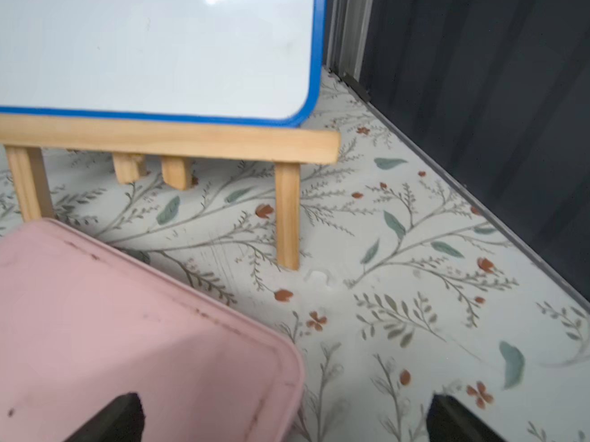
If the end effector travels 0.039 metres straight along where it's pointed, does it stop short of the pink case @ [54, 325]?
yes

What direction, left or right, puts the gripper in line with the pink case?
The answer is left.

